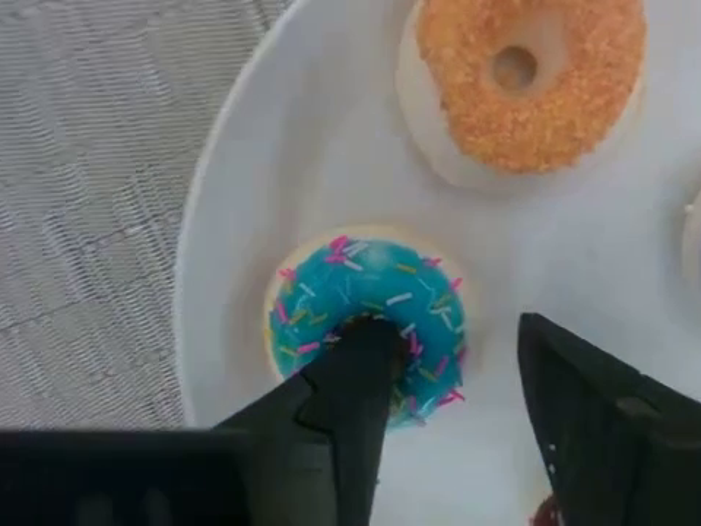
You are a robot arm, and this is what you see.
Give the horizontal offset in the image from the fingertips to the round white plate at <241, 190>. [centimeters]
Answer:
left by 4.7cm
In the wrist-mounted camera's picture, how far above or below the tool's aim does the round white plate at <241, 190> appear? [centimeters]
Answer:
up by 3.5cm
